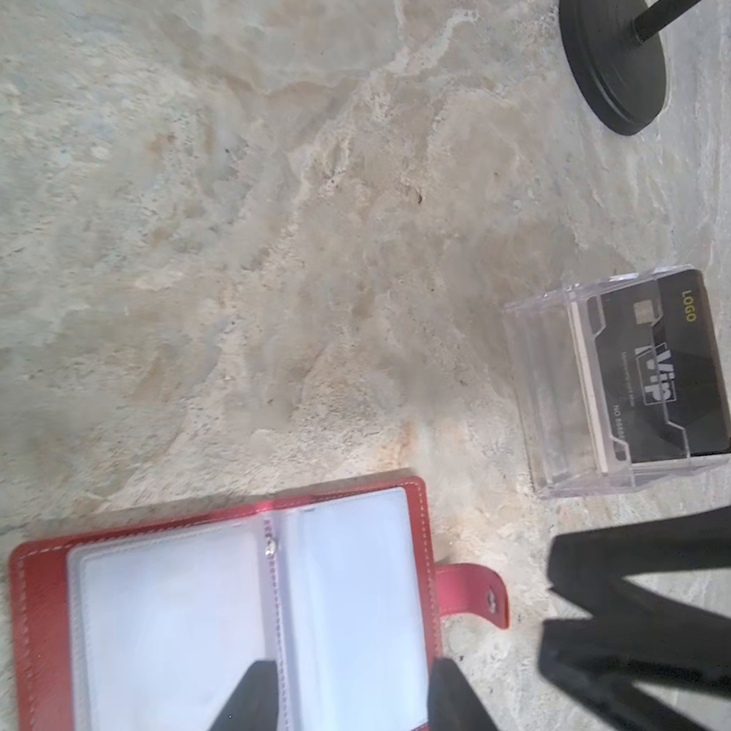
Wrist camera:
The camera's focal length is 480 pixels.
[INFO] the card holder near x=167, y=620 forward separation from the fingertips along the tool axis: 5.3 cm
[INFO] the credit cards near x=657, y=368 side-to-side offset from the fingertips: right by 16.6 cm
[INFO] the credit cards near x=657, y=368 distance along gripper axis: 17.6 cm
